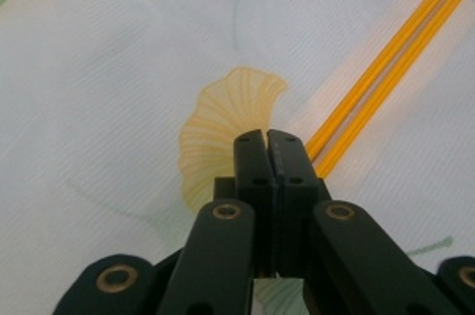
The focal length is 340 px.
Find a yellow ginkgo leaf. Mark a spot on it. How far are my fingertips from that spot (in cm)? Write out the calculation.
Where the fingertips would meet: pixel (256, 153), depth: about 10.8 cm
Yellow ginkgo leaf: pixel (235, 101), depth: about 12.0 cm
Forward = object depth - fingertip depth = 12.0 - 10.8 = 1.2 cm
Right of the fingertips: about -0.7 cm
Down from the fingertips: about -1.9 cm
Distance = sqrt(forward^2 + right^2 + down^2) = sqrt(1.2^2 + (-0.7)^2 + (-1.9)^2) = 2.4 cm
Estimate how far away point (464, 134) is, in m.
0.12
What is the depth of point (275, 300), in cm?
9.9
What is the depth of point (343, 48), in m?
0.13
